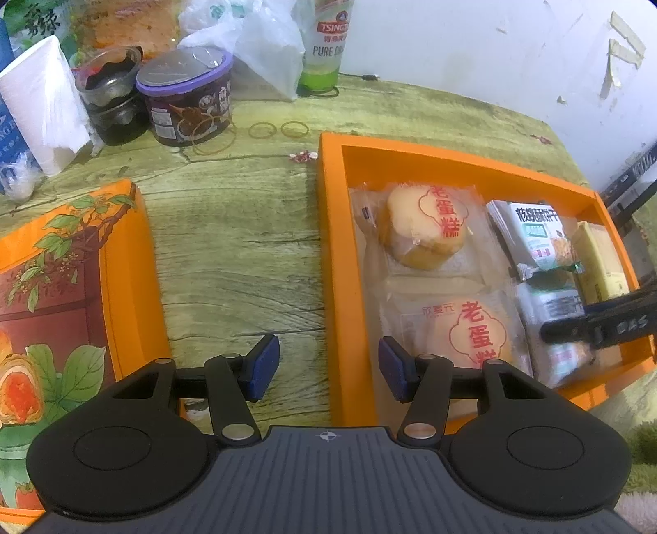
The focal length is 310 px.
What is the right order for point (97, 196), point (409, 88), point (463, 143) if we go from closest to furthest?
point (97, 196) → point (463, 143) → point (409, 88)

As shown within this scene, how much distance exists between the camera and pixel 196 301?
21.1 centimetres

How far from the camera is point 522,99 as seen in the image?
0.424 m

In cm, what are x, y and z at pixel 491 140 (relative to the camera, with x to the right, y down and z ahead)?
(23.4, -18.7, 37.4)

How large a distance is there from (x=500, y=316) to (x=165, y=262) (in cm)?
25.5

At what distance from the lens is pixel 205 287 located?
21.7 centimetres

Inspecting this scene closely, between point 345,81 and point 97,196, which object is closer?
point 97,196

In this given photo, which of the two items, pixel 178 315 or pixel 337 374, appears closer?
pixel 337 374

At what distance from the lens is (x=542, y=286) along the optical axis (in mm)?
225

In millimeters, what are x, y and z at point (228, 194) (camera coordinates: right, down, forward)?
(-90, -67, 259)

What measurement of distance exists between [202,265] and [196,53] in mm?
224

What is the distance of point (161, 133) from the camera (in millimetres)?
263

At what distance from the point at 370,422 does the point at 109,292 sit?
0.178 meters

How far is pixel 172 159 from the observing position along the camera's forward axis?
270mm

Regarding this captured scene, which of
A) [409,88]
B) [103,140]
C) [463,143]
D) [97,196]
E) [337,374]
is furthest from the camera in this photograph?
[409,88]

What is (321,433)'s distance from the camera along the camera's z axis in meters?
0.062

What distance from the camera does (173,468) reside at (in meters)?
0.045

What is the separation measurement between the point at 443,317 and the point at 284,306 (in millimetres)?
110

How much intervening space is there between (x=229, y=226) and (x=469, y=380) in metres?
0.213

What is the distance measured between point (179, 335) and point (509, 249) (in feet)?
0.931

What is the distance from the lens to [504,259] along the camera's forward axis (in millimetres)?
252

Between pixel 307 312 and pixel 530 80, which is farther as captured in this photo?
pixel 530 80

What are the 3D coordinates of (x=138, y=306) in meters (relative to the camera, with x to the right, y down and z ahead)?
(-0.122, 0.023, 0.169)
